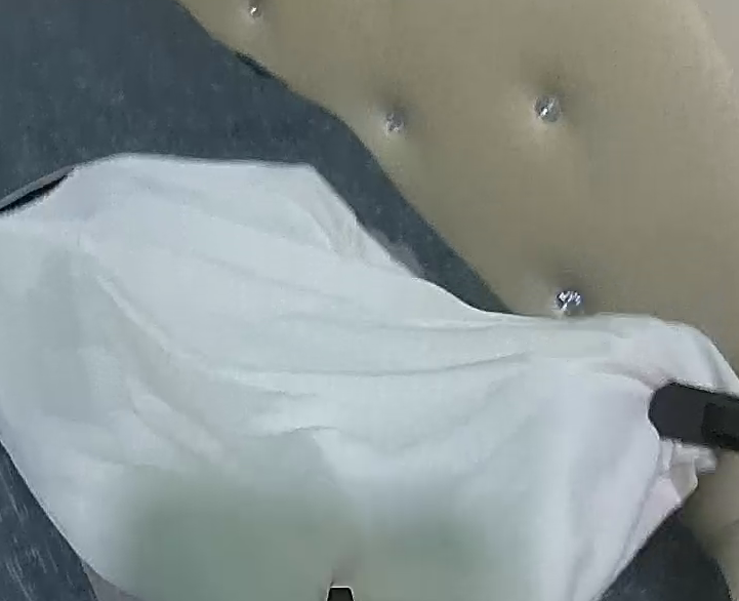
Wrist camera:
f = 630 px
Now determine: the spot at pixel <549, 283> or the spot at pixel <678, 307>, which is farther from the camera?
the spot at pixel <549, 283>
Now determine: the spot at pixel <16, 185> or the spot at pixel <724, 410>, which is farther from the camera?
the spot at pixel <16, 185>
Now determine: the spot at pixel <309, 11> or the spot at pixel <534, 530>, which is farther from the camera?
the spot at pixel <309, 11>
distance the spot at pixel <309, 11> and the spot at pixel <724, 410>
477 mm
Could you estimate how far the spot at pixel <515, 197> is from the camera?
449 mm
